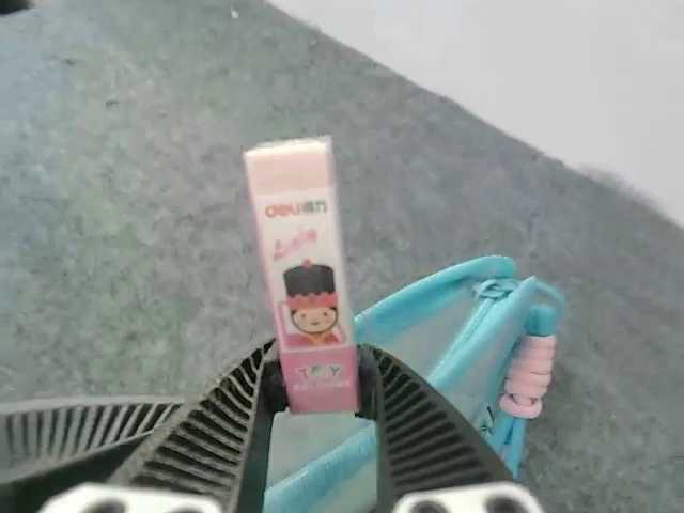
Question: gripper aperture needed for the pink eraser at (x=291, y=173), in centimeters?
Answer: 1.8 centimeters

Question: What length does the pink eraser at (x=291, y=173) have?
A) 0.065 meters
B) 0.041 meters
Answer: A) 0.065 meters

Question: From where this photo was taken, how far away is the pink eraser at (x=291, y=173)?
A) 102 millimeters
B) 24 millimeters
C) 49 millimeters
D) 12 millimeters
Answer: A) 102 millimeters

